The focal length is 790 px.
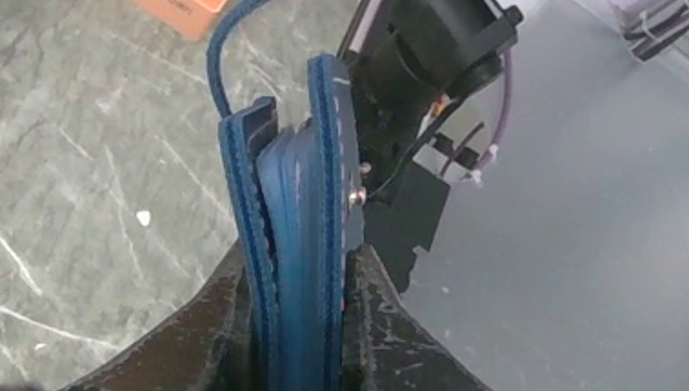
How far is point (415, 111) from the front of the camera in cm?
59.4

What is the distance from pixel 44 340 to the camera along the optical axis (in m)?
0.460

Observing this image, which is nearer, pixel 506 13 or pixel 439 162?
pixel 506 13

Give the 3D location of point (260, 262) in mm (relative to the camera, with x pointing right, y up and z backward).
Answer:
(-11, -8, -101)

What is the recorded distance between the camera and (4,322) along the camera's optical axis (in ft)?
1.484

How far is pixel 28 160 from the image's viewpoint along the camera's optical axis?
0.493 metres

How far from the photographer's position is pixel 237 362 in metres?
0.088

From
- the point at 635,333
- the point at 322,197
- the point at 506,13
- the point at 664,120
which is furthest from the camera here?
the point at 664,120

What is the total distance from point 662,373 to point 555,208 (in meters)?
0.169

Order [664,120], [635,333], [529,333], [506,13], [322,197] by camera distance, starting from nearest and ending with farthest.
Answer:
[322,197] → [506,13] → [529,333] → [635,333] → [664,120]

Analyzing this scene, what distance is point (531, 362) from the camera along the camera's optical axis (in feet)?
2.037

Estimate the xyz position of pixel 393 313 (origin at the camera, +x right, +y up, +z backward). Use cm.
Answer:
(0.6, -1.5, -10.4)

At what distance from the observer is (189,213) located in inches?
20.93

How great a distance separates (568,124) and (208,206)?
0.382 meters

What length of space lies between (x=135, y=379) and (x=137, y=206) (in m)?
0.449

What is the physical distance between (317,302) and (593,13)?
2.673 ft

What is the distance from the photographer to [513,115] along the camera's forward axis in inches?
28.26

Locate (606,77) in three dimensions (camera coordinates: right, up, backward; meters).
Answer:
(0.273, 0.124, -0.812)

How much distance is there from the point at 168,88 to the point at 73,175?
0.321 ft

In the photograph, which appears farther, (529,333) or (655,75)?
(655,75)

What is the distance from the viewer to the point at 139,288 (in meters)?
0.497

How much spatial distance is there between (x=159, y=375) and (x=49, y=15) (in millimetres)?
509

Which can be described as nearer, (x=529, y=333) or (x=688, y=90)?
(x=529, y=333)
